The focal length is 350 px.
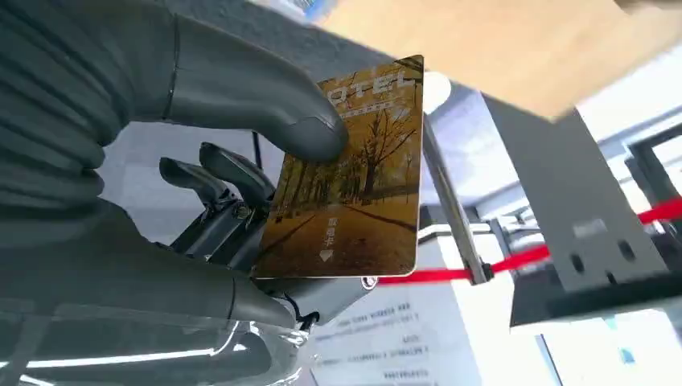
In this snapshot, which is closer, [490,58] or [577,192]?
[490,58]

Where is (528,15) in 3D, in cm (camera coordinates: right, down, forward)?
(15.6, -15.1, 28.8)

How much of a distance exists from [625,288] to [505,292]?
243.2 cm

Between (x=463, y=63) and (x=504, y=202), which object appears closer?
(x=463, y=63)

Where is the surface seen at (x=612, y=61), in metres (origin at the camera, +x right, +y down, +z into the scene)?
(0.297, -0.147, 0.378)

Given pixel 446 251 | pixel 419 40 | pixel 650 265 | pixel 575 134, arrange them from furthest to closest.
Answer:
pixel 446 251
pixel 575 134
pixel 650 265
pixel 419 40

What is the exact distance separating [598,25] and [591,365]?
3.477 meters

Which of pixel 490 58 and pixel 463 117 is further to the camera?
pixel 463 117

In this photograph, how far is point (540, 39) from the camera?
31.8 cm

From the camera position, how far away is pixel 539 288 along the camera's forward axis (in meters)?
0.951

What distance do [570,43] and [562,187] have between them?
2.256ft

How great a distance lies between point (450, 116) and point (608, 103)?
1.177m

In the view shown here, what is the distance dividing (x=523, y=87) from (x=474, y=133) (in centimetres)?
189.5

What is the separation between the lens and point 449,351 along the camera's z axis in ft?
8.375

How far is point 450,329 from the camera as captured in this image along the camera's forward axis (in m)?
2.563

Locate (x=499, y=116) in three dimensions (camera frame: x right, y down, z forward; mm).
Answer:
(483, -243, 1060)

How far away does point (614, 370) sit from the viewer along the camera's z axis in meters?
2.727

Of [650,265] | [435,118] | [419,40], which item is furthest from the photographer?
[435,118]

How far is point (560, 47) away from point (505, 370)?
300.9 cm

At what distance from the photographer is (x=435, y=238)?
3.084 metres

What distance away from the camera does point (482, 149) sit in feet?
7.901

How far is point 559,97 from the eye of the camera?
1.395 feet

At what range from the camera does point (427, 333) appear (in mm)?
2653
